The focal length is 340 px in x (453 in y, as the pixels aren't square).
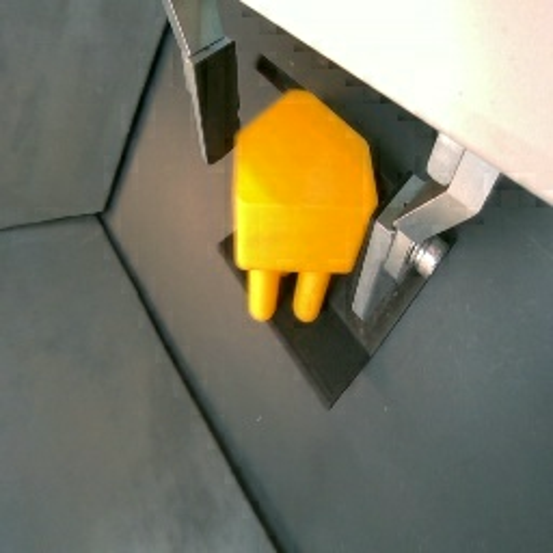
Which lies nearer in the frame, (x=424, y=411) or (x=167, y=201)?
(x=424, y=411)

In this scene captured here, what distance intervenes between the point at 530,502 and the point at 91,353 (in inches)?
14.13

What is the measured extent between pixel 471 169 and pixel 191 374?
0.29 metres

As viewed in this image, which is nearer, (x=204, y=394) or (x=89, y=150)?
(x=204, y=394)

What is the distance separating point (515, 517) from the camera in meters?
0.19

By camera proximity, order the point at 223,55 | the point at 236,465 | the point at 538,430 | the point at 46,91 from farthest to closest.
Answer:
the point at 46,91, the point at 236,465, the point at 538,430, the point at 223,55

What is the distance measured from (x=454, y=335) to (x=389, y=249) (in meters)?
0.13

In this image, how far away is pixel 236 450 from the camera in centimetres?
30.5

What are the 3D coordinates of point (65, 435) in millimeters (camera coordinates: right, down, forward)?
(-188, 110, 307)

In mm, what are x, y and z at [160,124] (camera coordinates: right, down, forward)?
(-109, -114, 336)

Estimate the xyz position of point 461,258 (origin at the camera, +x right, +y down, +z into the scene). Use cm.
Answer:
(11.5, -0.8, 20.1)

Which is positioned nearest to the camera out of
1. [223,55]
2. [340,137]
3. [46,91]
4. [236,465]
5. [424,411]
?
[223,55]

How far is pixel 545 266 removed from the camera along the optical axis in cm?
18.0

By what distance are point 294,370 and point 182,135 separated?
19.5 centimetres

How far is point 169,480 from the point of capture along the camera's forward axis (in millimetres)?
293

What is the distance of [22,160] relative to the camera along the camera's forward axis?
360 millimetres

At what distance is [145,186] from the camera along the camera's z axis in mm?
353

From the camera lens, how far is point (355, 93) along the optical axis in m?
0.23

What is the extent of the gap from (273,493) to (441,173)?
255 mm

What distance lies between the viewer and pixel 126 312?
0.35m

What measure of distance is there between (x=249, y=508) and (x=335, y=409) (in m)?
0.10

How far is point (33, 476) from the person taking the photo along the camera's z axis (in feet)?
0.97
